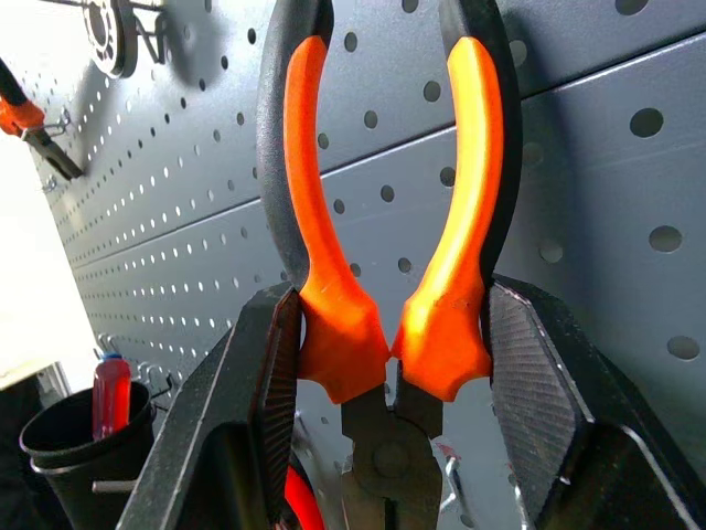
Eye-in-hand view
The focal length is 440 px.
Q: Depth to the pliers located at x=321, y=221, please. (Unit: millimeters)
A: 84 millimeters
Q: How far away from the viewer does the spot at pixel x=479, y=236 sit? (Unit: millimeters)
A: 83 millimeters
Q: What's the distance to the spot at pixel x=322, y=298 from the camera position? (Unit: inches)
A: 3.3 inches
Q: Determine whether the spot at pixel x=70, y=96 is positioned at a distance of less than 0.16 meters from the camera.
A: No
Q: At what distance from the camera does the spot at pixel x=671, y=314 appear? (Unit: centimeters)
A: 10.6 centimeters
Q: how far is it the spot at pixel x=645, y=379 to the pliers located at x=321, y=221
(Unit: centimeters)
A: 9.9 centimeters
